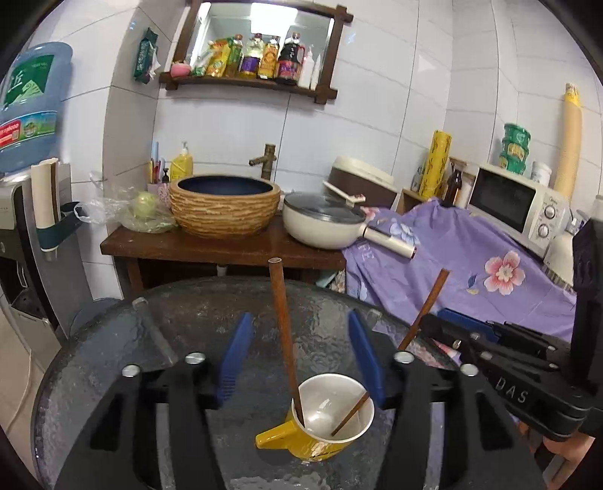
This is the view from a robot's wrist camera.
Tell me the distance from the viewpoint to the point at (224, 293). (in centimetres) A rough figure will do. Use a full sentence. From the lens, the point at (224, 293) is about 47 cm away.
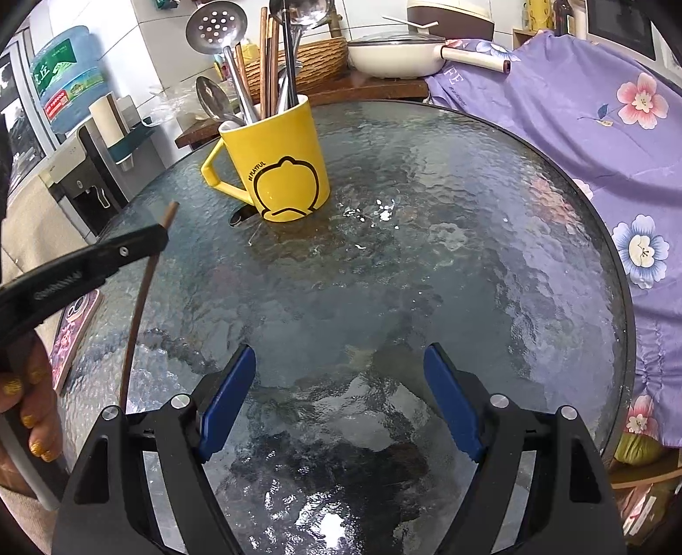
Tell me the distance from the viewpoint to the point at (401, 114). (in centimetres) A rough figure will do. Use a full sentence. From the lens, the point at (401, 114) is about 40 cm away.
